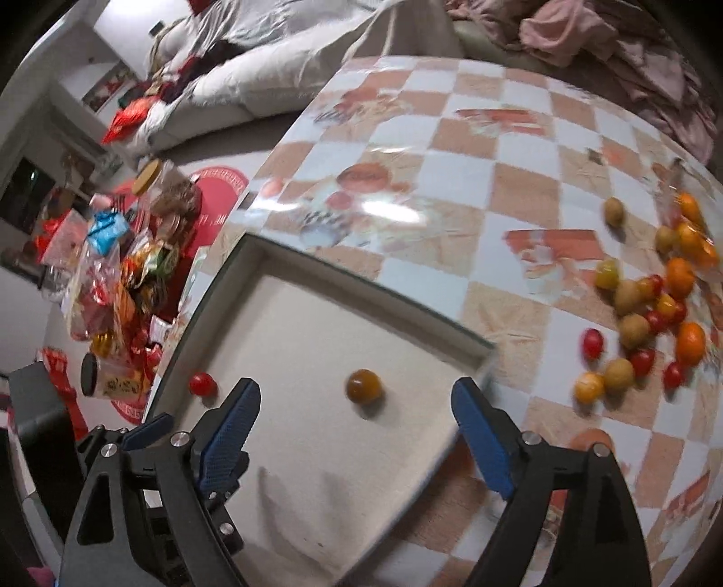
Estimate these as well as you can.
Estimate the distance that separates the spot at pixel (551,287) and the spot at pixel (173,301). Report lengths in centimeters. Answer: Approximately 59.4 cm
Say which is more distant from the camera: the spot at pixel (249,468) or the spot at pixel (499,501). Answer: The spot at pixel (249,468)
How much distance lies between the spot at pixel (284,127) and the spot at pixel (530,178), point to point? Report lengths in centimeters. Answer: Approximately 146.2 cm
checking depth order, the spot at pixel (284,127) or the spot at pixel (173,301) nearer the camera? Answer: The spot at pixel (173,301)
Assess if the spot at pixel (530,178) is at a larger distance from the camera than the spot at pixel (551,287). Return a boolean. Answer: True
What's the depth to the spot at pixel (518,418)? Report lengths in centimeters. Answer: Approximately 14.7 cm
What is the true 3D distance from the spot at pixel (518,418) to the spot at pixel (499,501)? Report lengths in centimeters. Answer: Approximately 5.9 cm
